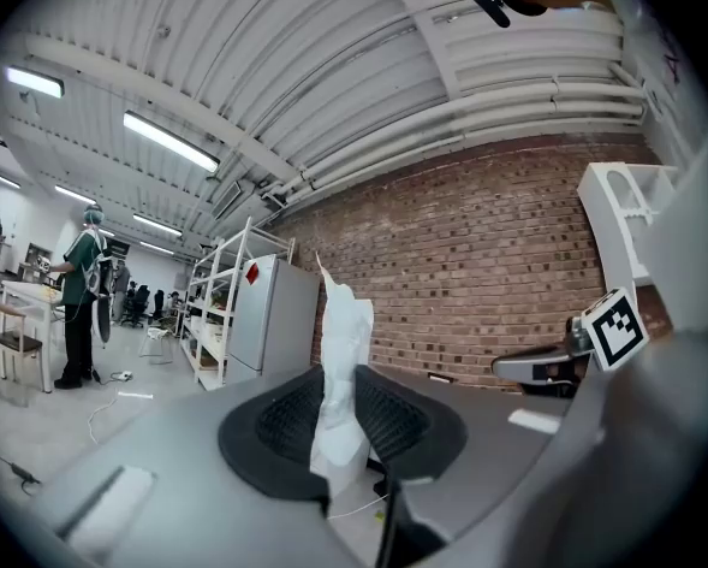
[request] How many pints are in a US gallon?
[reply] Eight pints
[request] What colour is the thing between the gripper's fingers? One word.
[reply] White
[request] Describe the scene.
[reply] A wide-angle view shows a large indoor workspace with a brick wall, a corrugated ceiling with pipes and strip lights, and white shelving beside a fridge. A person in a dark green top stands at a table on the left, with chairs and other people further back. In the foreground, dark gripper fingers are around a crumpled, pale object.
[request] Depth to the spot at pixel (239, 169), please. Answer in centimeters.
[reply] 203 cm
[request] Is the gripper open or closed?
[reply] Partly closed, around an object
